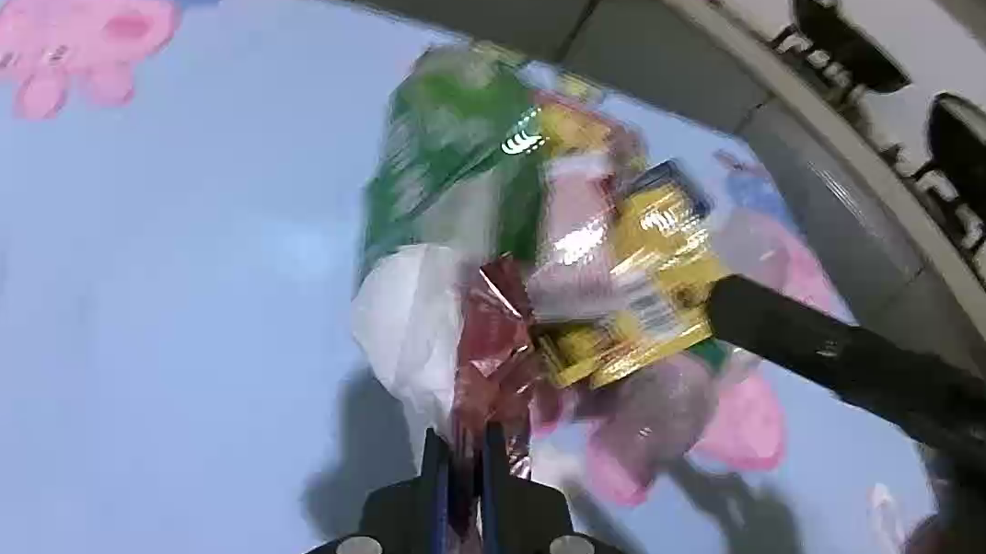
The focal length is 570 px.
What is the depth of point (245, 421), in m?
0.176
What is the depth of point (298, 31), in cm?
34.6
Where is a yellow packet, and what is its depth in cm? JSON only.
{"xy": [640, 296], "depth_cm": 24.0}
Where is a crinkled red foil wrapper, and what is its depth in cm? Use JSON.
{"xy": [491, 343], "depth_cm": 12.1}
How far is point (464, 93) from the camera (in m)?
0.202
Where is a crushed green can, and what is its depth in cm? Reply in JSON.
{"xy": [446, 159], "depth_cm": 19.8}
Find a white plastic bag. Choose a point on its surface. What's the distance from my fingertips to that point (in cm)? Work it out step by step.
Where the fingertips would meet: pixel (459, 442), depth: about 13.1 cm
White plastic bag: pixel (409, 326), depth: about 12.2 cm
Forward = object depth - fingertip depth = 12.2 - 13.1 = -0.9 cm
Right of the fingertips: about -1.1 cm
Down from the fingertips: about -2.8 cm
Distance = sqrt(forward^2 + right^2 + down^2) = sqrt((-0.9)^2 + (-1.1)^2 + (-2.8)^2) = 3.1 cm
